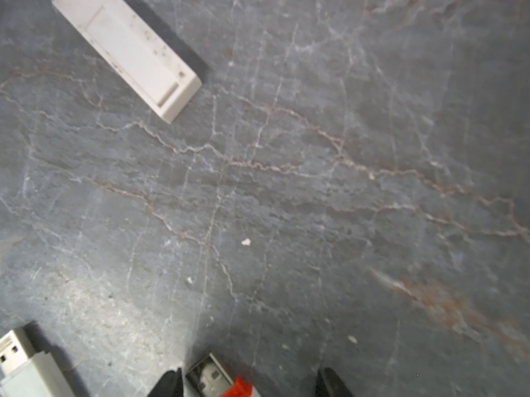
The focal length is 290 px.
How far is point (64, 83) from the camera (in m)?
0.11
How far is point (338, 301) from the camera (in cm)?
9.6
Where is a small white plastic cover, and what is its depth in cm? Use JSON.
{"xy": [108, 22], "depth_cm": 9.6}
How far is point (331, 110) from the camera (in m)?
0.10
